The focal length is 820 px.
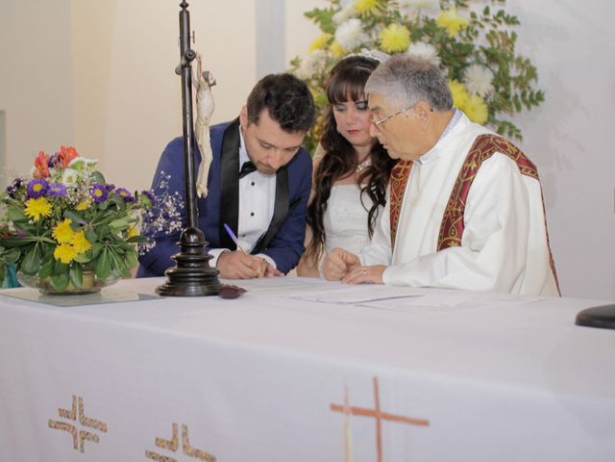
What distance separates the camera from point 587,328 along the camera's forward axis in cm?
190

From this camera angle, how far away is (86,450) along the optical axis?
2.12 meters

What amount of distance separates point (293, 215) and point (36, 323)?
6.36ft

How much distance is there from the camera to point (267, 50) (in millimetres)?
6703

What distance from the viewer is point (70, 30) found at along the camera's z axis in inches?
312

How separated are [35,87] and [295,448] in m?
6.86

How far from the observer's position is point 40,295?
2666 mm

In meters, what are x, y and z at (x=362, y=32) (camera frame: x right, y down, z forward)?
(0.35, -1.25, 5.17)

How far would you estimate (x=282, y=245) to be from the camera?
4.03 metres

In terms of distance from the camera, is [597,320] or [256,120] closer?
[597,320]

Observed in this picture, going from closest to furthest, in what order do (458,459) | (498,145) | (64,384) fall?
(458,459), (64,384), (498,145)

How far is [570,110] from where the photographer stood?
5242mm

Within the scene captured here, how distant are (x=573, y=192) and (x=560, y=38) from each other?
986 mm

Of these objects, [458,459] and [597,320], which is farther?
[597,320]

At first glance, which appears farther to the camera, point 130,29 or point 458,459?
point 130,29

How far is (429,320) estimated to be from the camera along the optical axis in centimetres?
205

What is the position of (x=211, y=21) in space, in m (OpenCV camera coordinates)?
(-0.83, -1.80, 7.09)

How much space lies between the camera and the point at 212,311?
228 cm

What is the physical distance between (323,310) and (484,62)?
339 centimetres

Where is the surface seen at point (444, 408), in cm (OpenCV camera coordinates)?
(24, 31, 144)

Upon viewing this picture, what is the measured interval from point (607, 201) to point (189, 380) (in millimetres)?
3932

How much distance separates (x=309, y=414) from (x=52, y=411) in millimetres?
929

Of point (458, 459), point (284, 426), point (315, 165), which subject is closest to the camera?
point (458, 459)
